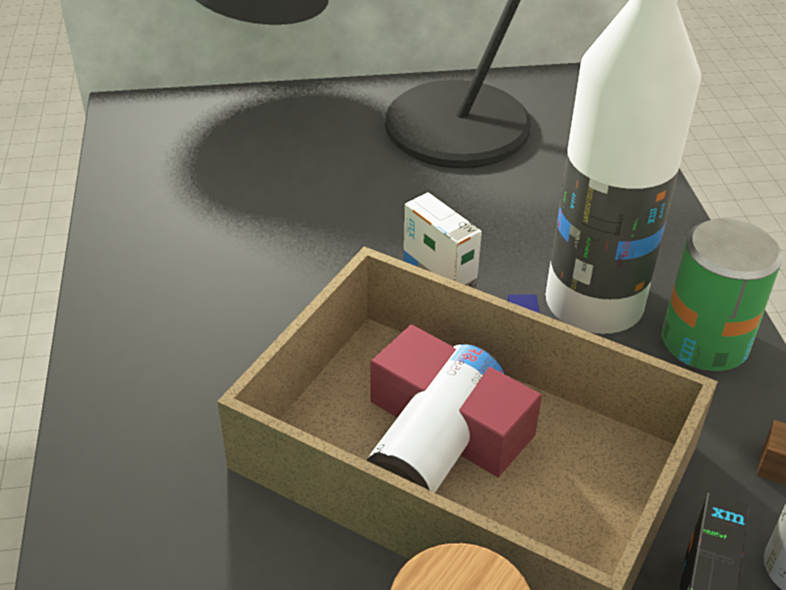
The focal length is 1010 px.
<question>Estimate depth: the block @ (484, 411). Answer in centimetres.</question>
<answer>74.3</answer>
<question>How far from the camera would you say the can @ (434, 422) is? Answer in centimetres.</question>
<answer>72.9</answer>
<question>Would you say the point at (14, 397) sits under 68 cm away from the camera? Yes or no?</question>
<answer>no</answer>
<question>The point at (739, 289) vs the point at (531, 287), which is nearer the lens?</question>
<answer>point at (739, 289)</answer>
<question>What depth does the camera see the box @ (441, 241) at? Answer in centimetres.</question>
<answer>85.4</answer>
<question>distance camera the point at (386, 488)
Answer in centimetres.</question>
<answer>67.0</answer>
